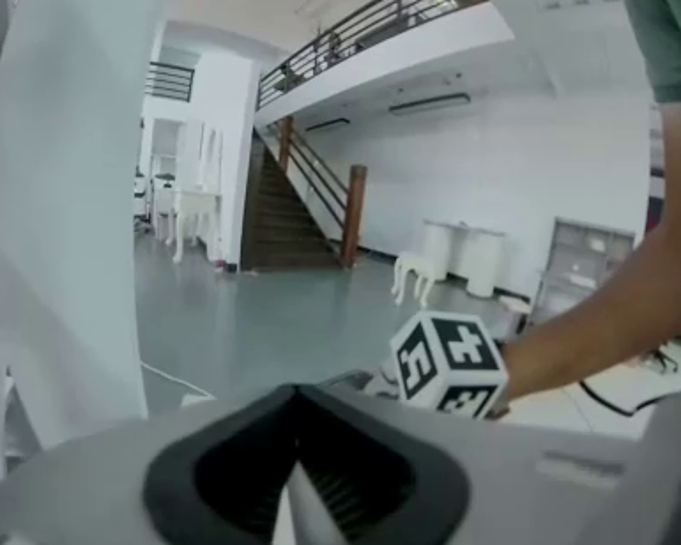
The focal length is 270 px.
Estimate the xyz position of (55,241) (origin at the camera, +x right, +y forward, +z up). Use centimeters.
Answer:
(-37.4, 22.9, 3.7)

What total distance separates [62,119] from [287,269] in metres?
2.80

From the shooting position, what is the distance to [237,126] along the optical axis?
2239mm

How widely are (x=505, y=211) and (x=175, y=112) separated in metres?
6.23

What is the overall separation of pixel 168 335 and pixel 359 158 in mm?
4647

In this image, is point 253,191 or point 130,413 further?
point 253,191

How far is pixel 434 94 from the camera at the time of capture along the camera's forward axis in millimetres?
3396

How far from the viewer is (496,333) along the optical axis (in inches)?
86.65

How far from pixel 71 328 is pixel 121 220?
18.4 centimetres

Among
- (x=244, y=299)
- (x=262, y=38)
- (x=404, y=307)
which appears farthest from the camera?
(x=262, y=38)

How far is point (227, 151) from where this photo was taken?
244.3 centimetres

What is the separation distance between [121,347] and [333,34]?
18.764 ft

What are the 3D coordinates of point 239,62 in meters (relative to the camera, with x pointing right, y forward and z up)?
(-0.981, 2.222, 2.255)

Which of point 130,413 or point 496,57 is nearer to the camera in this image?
point 130,413

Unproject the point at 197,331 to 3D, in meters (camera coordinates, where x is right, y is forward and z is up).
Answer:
(-0.771, 1.307, -0.339)

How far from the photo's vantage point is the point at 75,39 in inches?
6.49

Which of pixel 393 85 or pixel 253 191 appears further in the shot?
pixel 393 85

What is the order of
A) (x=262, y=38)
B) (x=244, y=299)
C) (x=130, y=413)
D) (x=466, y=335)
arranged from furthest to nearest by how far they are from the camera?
(x=262, y=38)
(x=244, y=299)
(x=130, y=413)
(x=466, y=335)

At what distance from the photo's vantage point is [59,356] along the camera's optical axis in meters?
0.26

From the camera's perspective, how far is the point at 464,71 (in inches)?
109.93

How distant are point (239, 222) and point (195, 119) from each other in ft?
9.24

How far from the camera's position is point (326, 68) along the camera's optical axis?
3.81 m

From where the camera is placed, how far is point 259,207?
337.1 centimetres
